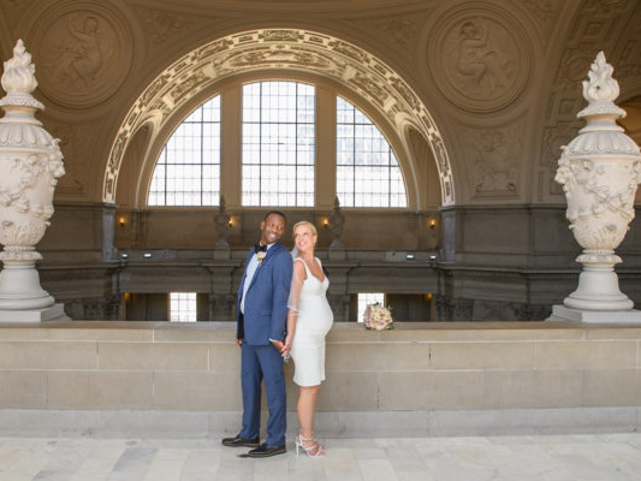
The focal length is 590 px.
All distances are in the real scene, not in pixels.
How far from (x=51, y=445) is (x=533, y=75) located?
16573 millimetres

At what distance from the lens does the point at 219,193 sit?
80.0ft

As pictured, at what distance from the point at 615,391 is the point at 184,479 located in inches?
161

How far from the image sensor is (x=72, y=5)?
16635mm

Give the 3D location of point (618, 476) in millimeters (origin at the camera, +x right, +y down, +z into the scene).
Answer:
(2300, 1823, 4584)

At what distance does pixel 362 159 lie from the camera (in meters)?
24.9

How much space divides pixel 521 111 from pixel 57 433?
16220mm

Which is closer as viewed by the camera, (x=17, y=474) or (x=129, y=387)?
(x=17, y=474)

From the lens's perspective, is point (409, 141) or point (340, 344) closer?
point (340, 344)

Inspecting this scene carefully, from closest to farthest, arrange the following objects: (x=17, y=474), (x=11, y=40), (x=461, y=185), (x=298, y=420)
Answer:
(x=17, y=474) → (x=298, y=420) → (x=11, y=40) → (x=461, y=185)

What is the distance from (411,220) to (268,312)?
2018 centimetres

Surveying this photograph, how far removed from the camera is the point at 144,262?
19945 mm

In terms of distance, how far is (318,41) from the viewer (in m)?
19.5

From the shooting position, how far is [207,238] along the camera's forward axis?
78.8 ft

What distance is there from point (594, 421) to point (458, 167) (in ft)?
45.1

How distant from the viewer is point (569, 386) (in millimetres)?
5684

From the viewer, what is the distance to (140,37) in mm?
17817

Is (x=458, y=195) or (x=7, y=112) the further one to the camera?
(x=458, y=195)

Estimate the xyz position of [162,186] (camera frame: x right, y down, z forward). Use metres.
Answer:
(-6.61, -2.25, 24.43)

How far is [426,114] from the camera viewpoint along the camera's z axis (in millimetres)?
19110

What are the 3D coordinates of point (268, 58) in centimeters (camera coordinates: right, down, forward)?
(-195, -686, 2202)

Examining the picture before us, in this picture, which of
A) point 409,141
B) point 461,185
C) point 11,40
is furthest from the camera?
point 409,141

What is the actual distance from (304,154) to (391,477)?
21.1 m
